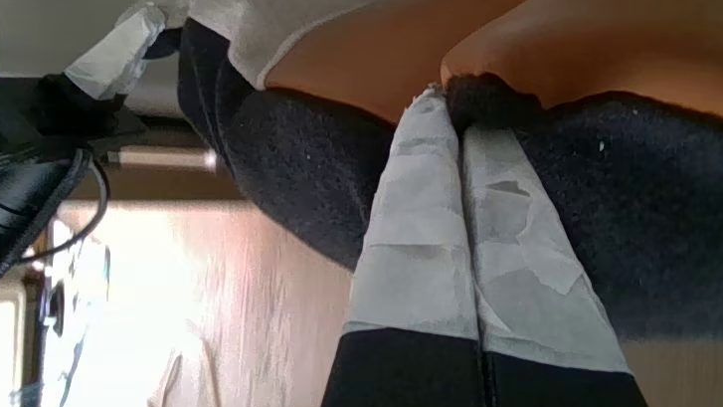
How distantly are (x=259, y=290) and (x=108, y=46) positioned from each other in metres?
1.201

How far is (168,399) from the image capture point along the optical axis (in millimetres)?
2150

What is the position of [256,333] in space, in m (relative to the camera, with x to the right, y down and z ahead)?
(-0.244, 0.304, 1.557)

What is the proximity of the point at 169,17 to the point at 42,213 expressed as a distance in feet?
0.468

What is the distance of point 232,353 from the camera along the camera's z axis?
168.1cm

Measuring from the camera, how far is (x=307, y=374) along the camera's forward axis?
1313mm

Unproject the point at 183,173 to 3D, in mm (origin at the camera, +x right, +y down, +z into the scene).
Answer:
(-215, -38, 796)

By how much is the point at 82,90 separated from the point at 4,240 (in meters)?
0.102

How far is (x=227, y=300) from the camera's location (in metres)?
1.719

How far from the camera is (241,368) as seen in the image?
1.622 m

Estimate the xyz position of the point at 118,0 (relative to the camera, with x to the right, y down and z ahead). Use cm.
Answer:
(-21.8, -18.4, 57.8)

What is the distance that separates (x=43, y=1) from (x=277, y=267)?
96.1 cm

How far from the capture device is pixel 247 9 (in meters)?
0.324

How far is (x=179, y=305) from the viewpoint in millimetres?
2058

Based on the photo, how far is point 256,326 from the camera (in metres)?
1.556

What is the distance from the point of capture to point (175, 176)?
0.801m
